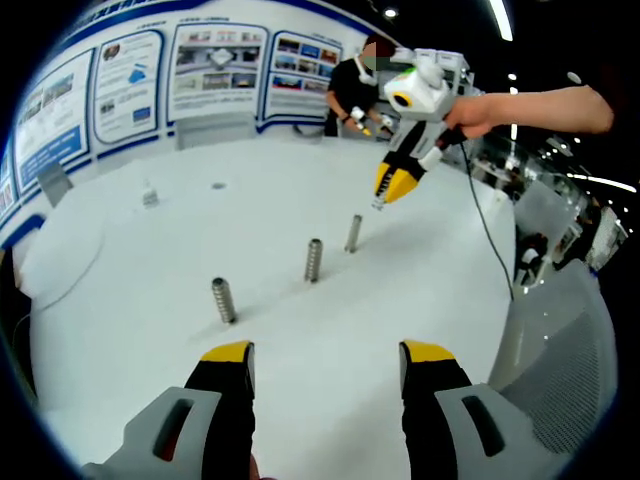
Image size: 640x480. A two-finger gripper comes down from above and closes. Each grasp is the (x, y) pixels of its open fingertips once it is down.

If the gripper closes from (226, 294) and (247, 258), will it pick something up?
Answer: No

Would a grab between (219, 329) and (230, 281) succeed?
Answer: Yes

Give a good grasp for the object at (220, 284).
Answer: [[208, 310], [244, 299]]

